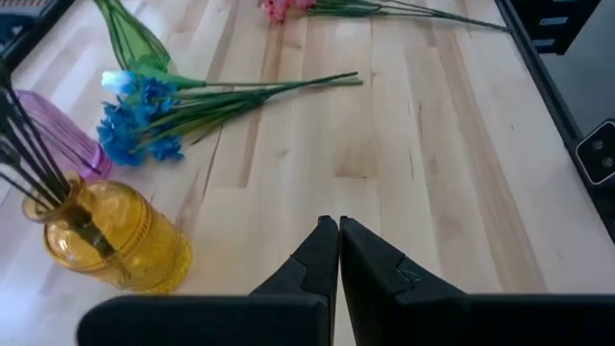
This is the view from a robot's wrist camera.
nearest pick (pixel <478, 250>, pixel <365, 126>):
pixel <478, 250>
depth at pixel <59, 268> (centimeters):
28.9
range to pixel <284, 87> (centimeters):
38.5
